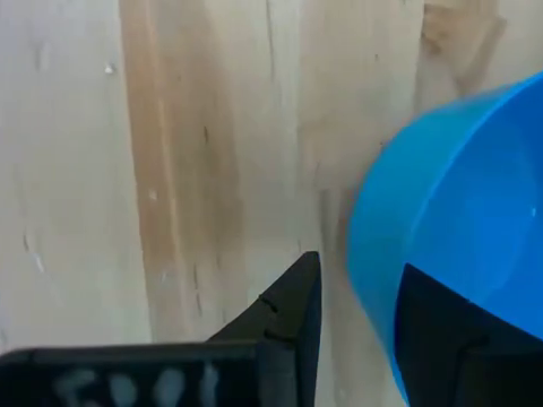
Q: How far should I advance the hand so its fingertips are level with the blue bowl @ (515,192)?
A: Approximately 4.5 centimeters.
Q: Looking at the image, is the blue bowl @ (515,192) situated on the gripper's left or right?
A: It's right for the blue bowl @ (515,192).
